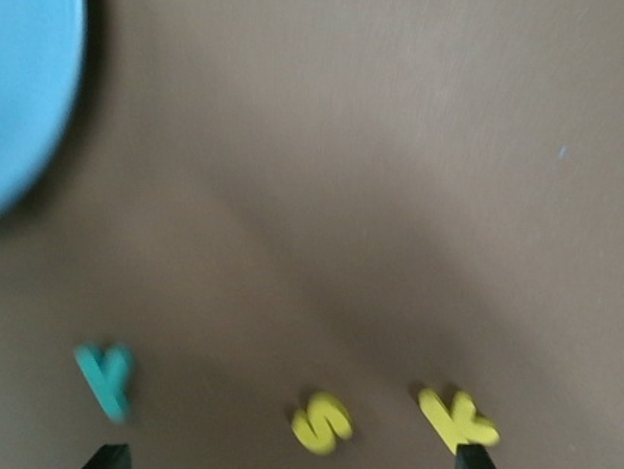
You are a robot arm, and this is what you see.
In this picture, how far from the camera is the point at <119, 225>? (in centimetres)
25.0 cm.

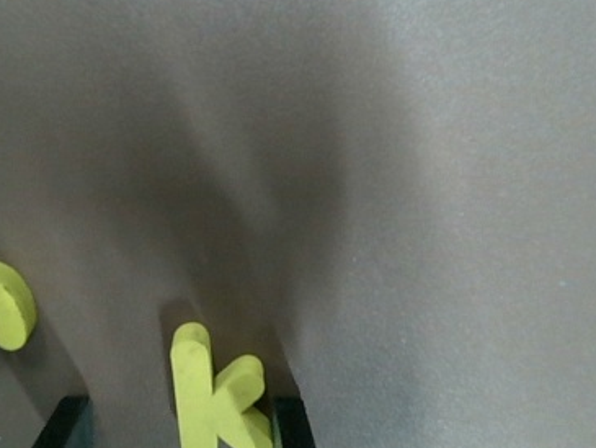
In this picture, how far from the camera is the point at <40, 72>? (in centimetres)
12.6 cm.

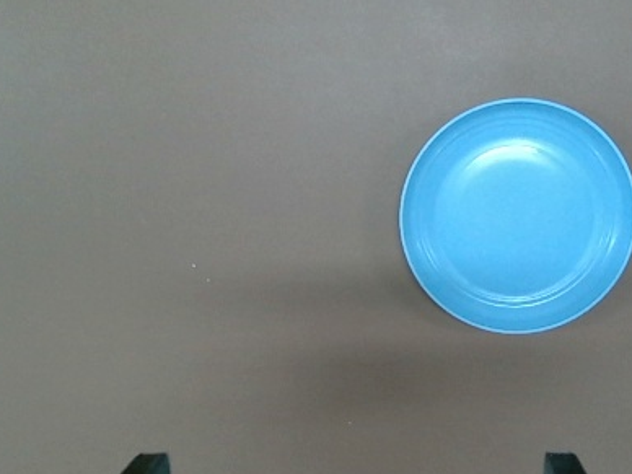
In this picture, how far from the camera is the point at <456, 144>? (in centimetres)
52.0 cm.

